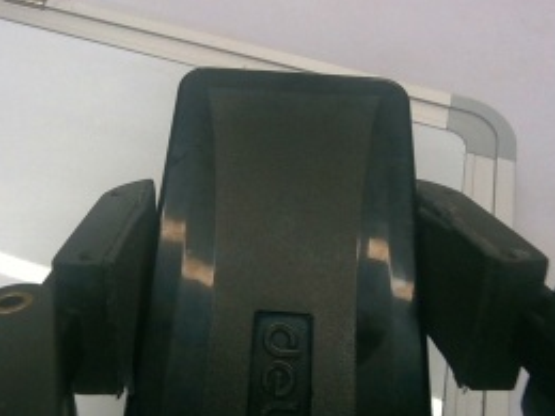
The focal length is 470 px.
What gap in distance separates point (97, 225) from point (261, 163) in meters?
0.032

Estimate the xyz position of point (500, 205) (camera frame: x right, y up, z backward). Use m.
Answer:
(0.076, 0.001, -0.163)

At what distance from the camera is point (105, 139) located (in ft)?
0.537

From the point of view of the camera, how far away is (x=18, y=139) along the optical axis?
160 millimetres

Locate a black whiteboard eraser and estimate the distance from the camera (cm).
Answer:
[289,274], 7.8 cm

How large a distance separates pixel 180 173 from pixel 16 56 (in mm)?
135

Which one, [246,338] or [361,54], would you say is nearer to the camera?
[246,338]

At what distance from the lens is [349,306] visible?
0.077 meters

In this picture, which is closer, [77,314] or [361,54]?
[77,314]

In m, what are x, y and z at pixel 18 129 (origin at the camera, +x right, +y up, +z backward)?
(-0.094, 0.029, -0.162)

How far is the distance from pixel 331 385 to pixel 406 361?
0.55 inches

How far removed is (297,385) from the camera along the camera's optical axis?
0.070 metres

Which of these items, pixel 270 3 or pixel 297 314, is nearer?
pixel 297 314

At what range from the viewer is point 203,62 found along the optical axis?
0.181 metres

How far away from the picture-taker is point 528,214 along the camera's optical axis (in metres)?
0.176

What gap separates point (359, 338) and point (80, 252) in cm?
4.6

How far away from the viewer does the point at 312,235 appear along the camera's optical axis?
0.267 ft

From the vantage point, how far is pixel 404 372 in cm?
7.5
